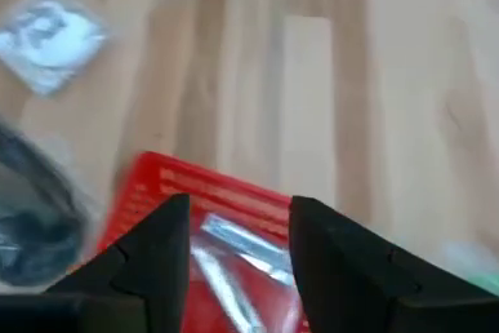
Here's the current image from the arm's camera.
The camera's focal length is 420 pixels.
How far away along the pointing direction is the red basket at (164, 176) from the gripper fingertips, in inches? 6.6in forward.
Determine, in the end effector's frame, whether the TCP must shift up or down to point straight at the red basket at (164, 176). Down.
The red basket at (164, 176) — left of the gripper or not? Yes.
